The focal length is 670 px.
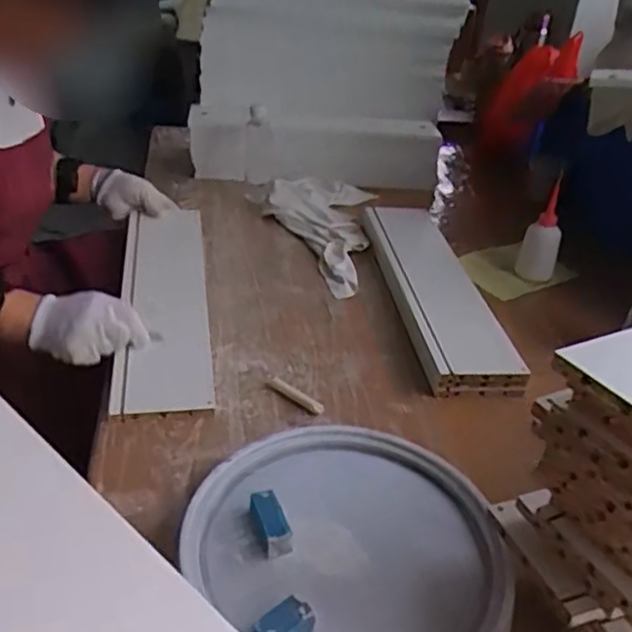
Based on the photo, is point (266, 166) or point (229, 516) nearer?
point (229, 516)

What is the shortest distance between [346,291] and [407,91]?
0.54 meters

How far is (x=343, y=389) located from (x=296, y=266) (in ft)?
0.95

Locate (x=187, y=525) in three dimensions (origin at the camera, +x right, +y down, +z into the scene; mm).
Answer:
(-119, 194, 623)

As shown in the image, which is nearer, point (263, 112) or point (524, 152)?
point (263, 112)

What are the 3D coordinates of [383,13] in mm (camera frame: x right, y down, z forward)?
(127, -571, 1274)

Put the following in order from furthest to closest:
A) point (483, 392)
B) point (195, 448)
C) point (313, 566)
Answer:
point (483, 392), point (195, 448), point (313, 566)

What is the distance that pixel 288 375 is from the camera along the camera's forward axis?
0.85 m

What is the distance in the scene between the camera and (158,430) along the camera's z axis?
76.1 centimetres

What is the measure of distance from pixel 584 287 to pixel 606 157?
0.32 metres

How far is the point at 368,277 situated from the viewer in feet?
3.67

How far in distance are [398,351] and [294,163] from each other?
0.56m

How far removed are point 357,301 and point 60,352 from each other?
0.45m

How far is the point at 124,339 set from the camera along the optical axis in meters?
0.84

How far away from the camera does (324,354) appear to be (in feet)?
2.99

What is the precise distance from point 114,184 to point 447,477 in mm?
770

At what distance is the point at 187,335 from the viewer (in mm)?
1103

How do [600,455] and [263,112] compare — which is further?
[263,112]

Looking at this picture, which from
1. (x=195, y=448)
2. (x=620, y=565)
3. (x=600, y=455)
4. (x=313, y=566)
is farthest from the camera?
(x=195, y=448)

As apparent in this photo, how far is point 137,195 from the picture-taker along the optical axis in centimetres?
112.9

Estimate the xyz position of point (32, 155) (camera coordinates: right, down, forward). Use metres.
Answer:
(-0.381, -0.217, 0.907)

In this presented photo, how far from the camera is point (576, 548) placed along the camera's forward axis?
1.690 feet

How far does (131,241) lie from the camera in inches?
44.84
